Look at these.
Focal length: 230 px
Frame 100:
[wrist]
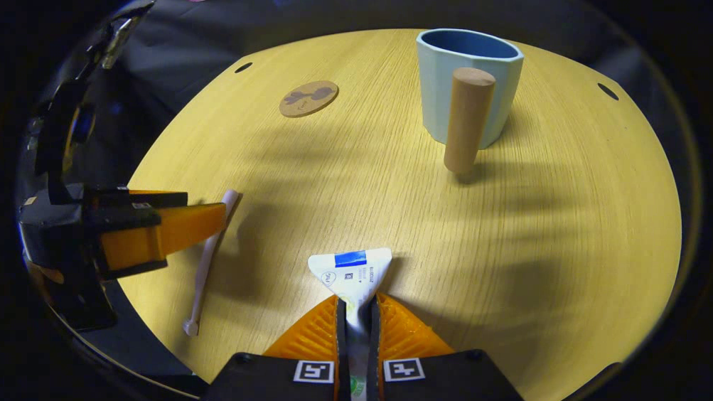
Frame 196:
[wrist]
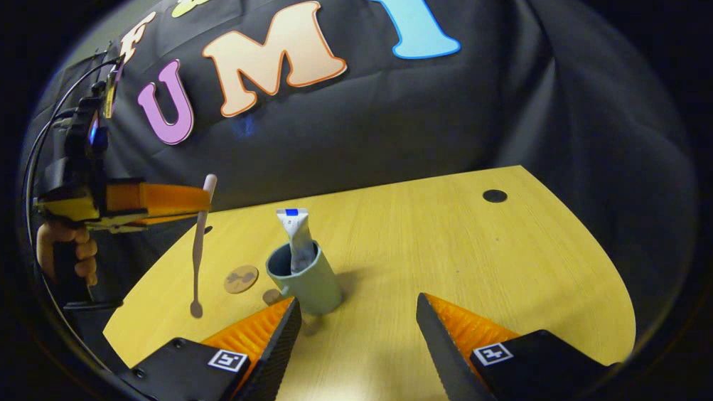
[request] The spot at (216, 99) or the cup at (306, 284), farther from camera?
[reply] the spot at (216, 99)
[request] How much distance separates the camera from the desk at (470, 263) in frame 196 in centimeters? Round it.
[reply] 29 cm
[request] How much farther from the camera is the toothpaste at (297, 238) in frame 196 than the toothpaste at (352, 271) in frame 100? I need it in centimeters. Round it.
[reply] 13 cm
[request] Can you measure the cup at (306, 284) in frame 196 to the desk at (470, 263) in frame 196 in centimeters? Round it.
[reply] 23 cm
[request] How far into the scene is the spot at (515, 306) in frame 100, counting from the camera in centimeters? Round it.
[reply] 11 cm
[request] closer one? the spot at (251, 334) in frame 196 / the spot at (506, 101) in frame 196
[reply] the spot at (251, 334) in frame 196
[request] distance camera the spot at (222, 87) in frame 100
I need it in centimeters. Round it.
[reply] 40 cm
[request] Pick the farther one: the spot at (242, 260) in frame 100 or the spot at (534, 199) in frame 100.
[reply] the spot at (242, 260) in frame 100
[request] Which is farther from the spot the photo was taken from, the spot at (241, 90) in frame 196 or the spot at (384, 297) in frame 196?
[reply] the spot at (241, 90) in frame 196
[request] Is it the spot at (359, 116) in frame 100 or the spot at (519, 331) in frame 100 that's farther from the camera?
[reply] the spot at (359, 116) in frame 100
